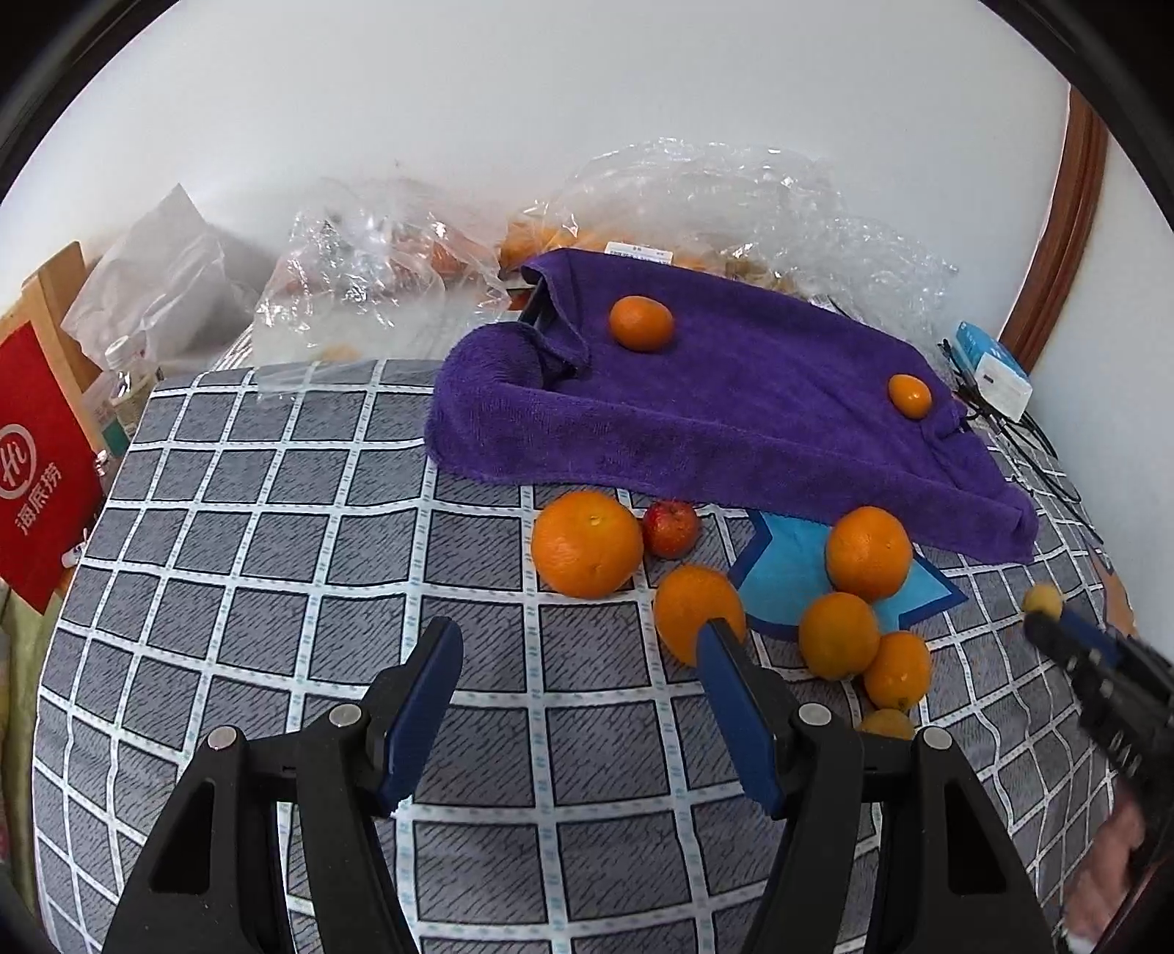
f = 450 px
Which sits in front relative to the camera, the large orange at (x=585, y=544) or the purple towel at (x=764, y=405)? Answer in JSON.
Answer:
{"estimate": "large orange"}
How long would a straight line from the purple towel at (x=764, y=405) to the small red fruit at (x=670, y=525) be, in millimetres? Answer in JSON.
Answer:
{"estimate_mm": 131}
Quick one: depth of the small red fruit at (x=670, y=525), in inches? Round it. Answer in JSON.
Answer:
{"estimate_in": 7}
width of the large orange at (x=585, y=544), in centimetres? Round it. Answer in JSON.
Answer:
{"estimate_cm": 4}
